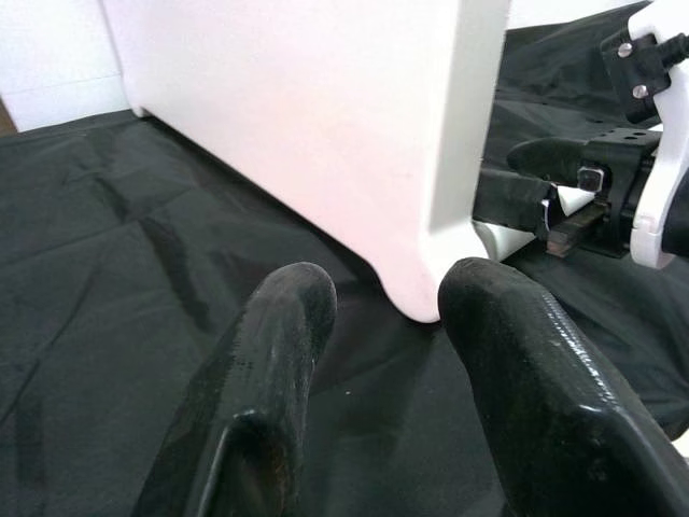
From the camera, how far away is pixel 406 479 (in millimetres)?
164

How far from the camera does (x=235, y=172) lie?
0.35 meters

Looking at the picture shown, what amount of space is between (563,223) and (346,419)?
0.13m

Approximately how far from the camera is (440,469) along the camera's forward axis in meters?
0.17

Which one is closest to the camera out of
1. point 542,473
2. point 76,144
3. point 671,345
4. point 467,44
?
point 542,473

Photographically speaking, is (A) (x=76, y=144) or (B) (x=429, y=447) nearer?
(B) (x=429, y=447)

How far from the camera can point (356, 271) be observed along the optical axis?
0.26 metres

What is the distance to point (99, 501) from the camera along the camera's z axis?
0.510 feet

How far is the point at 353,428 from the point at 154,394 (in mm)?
87

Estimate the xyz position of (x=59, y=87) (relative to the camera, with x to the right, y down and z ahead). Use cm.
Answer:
(-31.0, -17.9, 46.7)

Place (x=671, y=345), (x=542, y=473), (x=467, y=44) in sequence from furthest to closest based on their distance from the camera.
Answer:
(x=671, y=345) > (x=467, y=44) > (x=542, y=473)

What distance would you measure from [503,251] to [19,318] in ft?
0.84

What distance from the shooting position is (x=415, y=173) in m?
0.18

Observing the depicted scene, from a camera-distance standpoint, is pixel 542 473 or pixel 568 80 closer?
pixel 542 473

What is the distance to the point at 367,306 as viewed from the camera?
0.774ft

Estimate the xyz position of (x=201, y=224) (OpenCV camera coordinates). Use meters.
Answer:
(-0.101, -0.021, 0.299)

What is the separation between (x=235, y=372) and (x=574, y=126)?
459mm

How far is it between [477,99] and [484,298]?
0.12 m

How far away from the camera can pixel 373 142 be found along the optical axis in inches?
7.58

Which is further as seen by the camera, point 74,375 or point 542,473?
point 74,375

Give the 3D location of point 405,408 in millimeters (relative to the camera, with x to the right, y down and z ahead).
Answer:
(23, 65, 188)

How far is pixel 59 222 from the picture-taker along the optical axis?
301mm

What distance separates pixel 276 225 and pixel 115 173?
0.545ft
